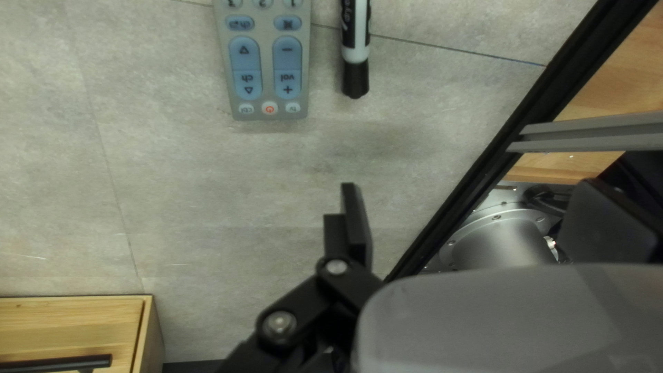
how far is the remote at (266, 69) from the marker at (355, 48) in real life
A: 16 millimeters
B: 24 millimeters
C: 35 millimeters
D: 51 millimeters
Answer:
D
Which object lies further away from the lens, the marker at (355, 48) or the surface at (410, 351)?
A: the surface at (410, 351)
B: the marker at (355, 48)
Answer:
B
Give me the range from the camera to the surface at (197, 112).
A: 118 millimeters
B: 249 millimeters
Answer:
B
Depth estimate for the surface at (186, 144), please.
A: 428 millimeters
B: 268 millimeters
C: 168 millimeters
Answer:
B
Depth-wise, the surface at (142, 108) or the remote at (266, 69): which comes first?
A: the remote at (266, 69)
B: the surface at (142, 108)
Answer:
A
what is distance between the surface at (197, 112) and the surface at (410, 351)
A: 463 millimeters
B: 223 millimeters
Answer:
B
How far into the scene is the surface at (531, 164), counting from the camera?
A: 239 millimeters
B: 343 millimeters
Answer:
B
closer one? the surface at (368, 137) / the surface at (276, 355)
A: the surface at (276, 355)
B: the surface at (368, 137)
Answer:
A
